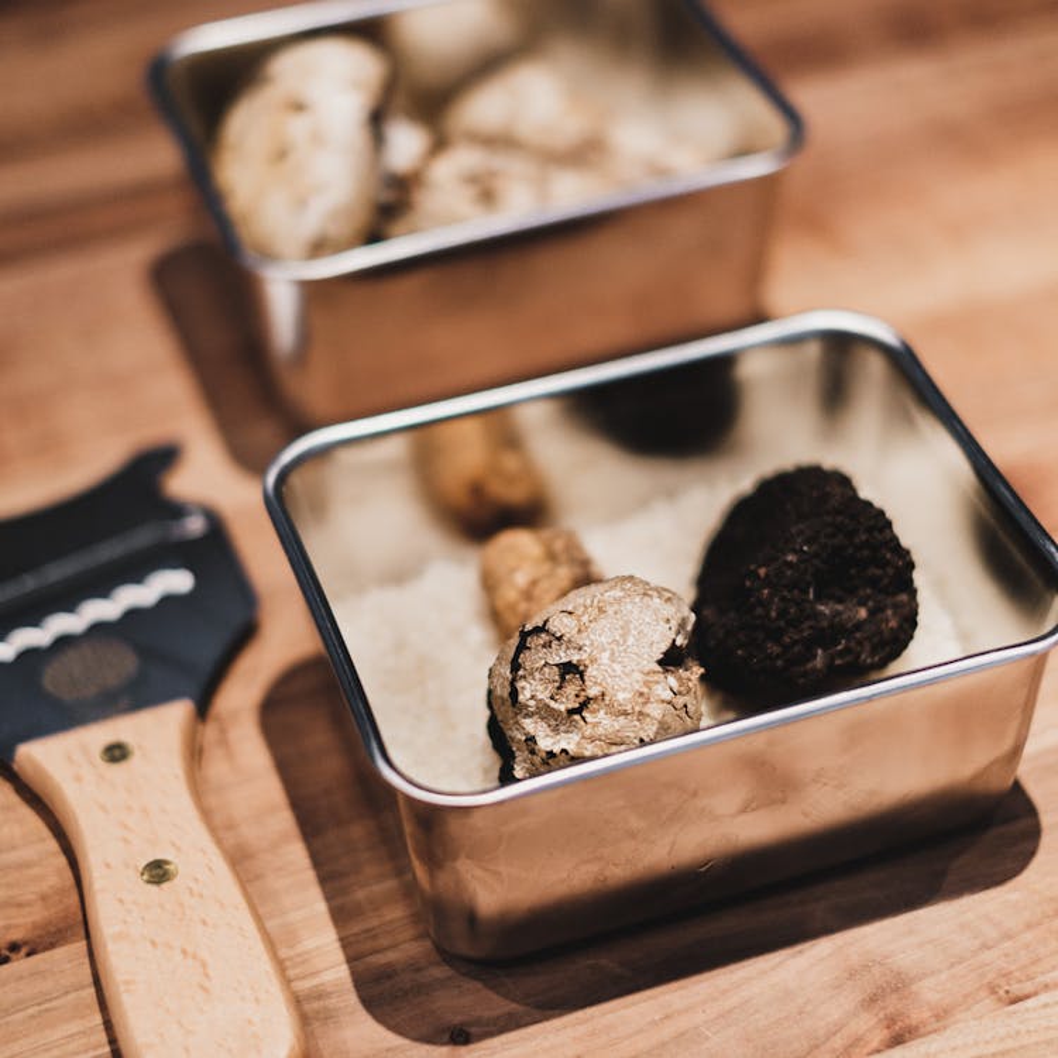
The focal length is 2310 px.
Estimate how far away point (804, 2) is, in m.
0.75
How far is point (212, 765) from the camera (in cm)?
52.6
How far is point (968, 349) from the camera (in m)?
0.62
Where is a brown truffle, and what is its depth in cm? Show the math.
Pixel: (303, 148)
Edges: (275, 256), (335, 35)
Size in the image = √((335 − 275)² + (256 − 35)²) = 229 px
True size ≈ 5.8 cm
Distance from the camera = focal length × true size / size in the image = 2310 × 5.8 / 229 = 58.5 cm
